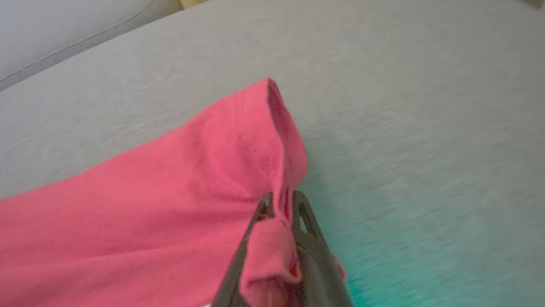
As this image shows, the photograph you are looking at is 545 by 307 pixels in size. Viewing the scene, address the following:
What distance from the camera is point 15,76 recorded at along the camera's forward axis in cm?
43.8

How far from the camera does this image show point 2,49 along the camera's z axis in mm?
452

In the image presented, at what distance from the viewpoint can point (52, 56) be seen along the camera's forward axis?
44.1 cm

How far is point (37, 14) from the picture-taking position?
482 mm

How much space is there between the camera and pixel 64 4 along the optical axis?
1.574 feet
